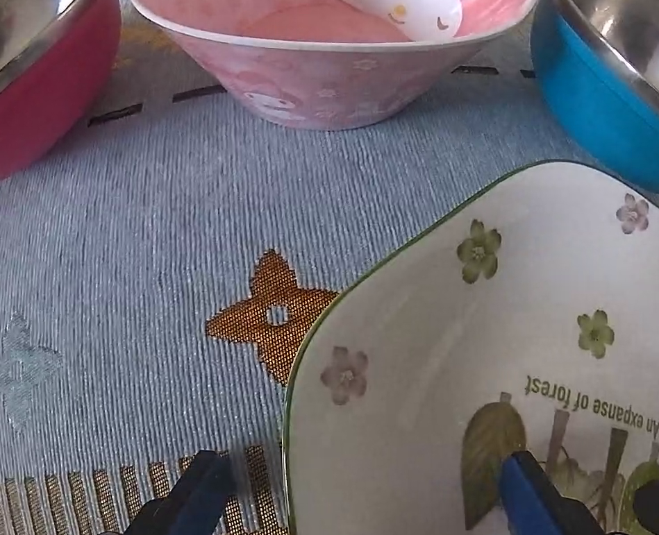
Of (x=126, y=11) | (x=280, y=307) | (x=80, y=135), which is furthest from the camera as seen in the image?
(x=126, y=11)

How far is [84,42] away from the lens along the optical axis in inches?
4.49

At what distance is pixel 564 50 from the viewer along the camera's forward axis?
0.407ft

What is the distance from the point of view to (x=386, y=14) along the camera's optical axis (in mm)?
175

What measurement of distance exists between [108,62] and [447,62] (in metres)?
0.122

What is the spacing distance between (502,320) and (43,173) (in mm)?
183

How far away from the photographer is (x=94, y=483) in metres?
0.106

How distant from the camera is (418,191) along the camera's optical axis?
14.7 cm

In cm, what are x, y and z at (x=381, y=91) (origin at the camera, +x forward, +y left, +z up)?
(12.1, -1.5, 5.4)

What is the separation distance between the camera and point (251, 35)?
173 mm

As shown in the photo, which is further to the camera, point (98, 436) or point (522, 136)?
point (522, 136)

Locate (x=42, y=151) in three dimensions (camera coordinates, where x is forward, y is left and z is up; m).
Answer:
(0.134, 0.110, 0.050)

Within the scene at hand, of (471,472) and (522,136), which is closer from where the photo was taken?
(471,472)

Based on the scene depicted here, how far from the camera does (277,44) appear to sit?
0.090 metres

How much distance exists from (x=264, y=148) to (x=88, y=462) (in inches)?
4.82

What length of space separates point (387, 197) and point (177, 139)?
0.271 feet

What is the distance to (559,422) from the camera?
0.114 m

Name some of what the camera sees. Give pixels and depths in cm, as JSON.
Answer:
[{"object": "patterned cloth", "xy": [87, 296], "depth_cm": 12.9}]
